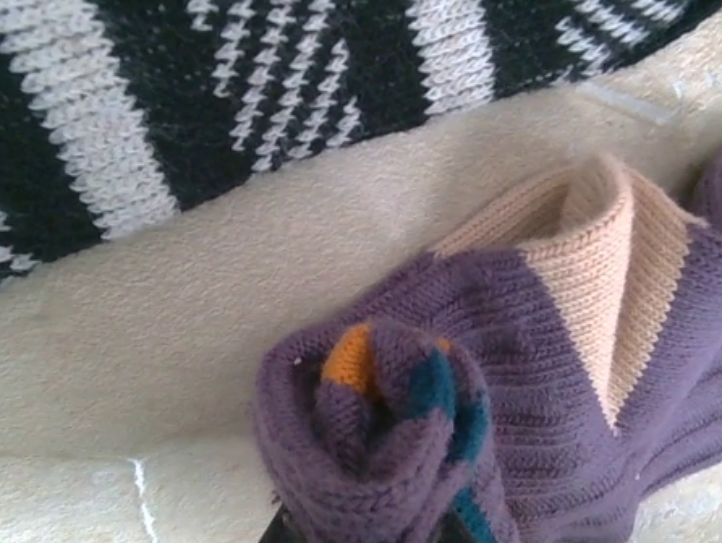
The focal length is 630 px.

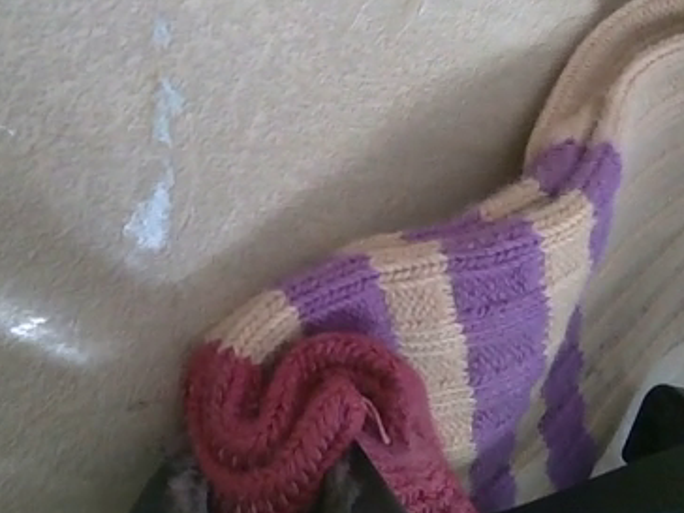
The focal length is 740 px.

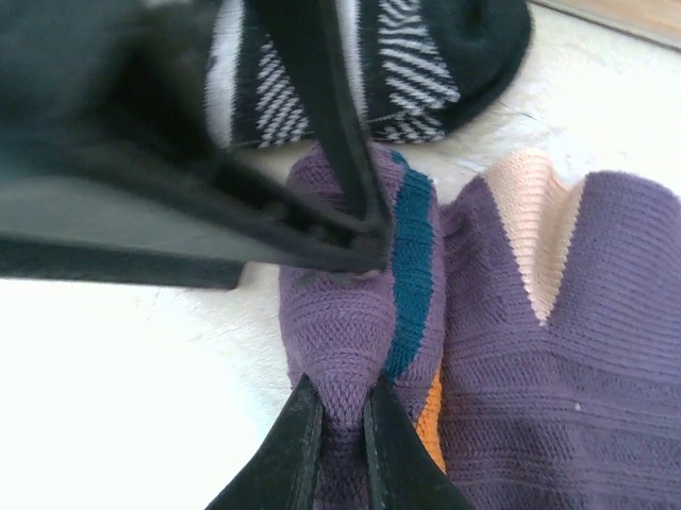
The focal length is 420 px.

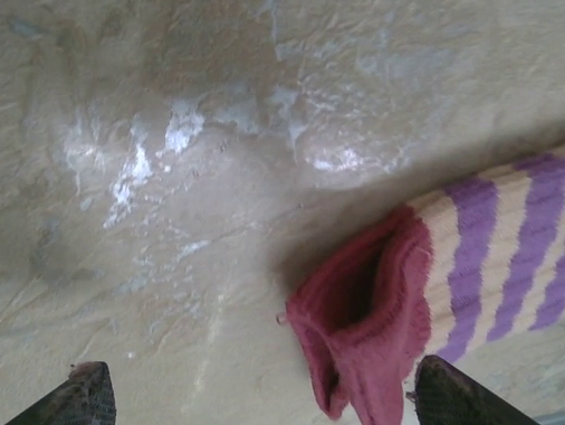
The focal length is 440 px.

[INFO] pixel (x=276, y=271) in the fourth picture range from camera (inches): 4.8
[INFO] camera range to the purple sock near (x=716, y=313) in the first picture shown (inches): 4.1
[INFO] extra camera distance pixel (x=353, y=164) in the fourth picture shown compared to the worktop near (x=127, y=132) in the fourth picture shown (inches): 0.9
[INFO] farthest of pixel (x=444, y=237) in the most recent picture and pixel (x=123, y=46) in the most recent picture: pixel (x=444, y=237) in the most recent picture
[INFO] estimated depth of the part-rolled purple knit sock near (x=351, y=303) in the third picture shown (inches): 3.4
